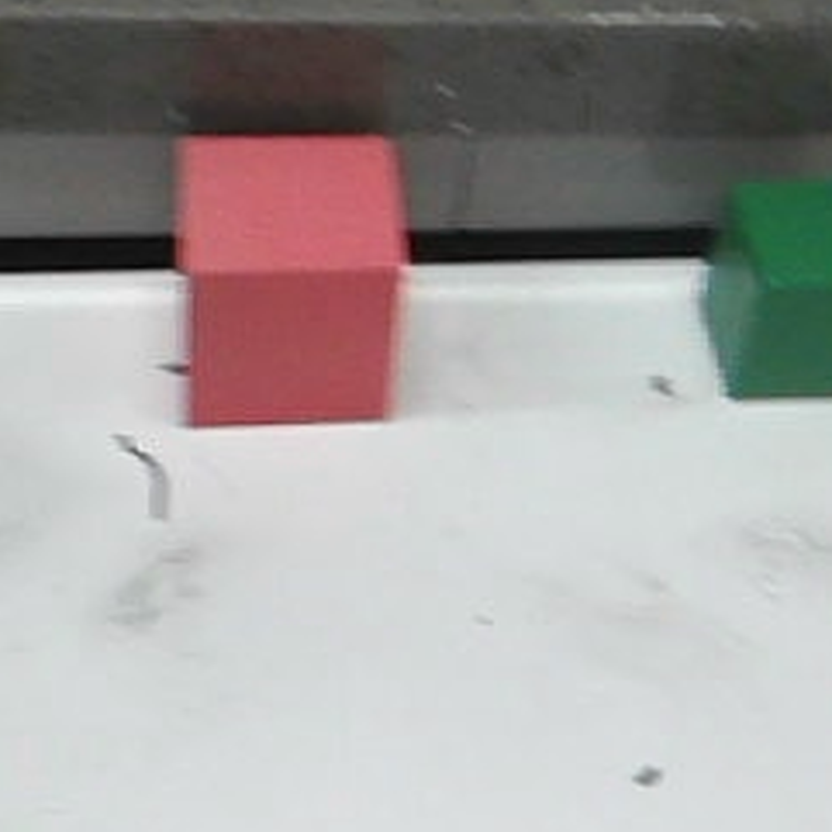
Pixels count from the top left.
Find the true width of the pink cube seen at 288,219.
2.2 inches
What's the range from the camera to the pink cube seen at 288,219?
18.0 inches
Looking at this picture, how long is the pink cube seen at 288,219?
3.2 inches
